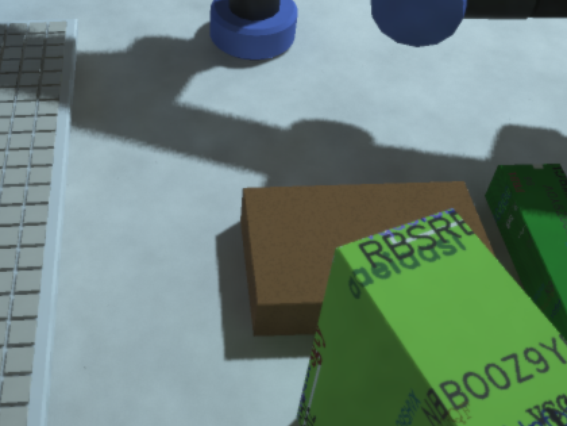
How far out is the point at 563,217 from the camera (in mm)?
522

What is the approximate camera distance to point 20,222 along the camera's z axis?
499 mm

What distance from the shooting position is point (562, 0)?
50.2 cm

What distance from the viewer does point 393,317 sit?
0.983ft

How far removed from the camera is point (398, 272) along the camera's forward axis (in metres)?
0.314

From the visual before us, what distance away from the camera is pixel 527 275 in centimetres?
51.9

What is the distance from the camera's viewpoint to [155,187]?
55.1 centimetres

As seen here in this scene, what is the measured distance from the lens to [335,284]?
0.332 metres

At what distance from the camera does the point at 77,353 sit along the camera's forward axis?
0.457 m
